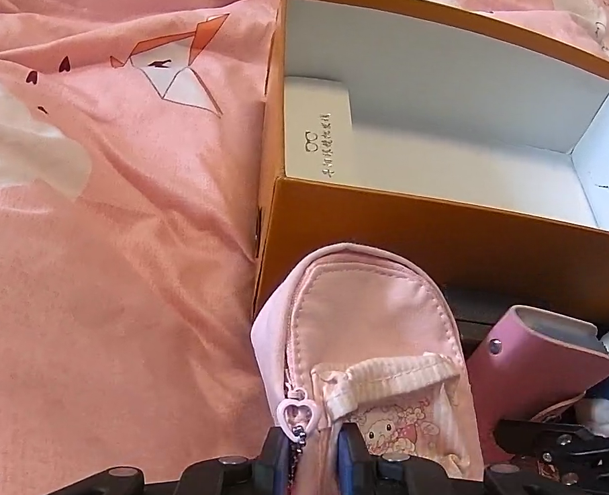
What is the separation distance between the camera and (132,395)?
16.3 centimetres

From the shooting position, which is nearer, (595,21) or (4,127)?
(4,127)

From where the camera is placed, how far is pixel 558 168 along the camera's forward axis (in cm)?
42.5

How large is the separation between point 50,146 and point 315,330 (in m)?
0.194

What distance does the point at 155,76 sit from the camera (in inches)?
14.54

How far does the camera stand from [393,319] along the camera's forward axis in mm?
176

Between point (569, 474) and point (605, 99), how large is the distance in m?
0.348

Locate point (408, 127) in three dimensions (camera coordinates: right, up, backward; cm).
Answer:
(8.7, 10.3, -41.3)

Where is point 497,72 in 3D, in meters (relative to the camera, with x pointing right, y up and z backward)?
(0.156, 0.149, -0.374)

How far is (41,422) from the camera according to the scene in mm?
119

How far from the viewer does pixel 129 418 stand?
153 millimetres

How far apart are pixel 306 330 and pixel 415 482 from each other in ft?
0.261

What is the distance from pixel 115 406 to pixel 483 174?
1.126 feet

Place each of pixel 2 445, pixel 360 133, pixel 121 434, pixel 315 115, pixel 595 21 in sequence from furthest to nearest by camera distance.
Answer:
pixel 595 21, pixel 360 133, pixel 315 115, pixel 121 434, pixel 2 445

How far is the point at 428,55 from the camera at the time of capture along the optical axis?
0.367m

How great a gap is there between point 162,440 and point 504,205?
0.320 meters

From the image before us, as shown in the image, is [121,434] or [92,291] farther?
[92,291]

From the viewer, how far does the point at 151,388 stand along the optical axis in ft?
0.575

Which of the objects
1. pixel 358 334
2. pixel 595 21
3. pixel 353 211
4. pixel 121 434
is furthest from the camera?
pixel 595 21

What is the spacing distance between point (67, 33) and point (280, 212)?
322 millimetres

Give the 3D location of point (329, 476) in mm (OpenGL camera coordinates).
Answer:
(7, -67, -137)

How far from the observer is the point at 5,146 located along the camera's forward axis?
22.8cm

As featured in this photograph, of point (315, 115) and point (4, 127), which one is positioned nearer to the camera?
point (4, 127)
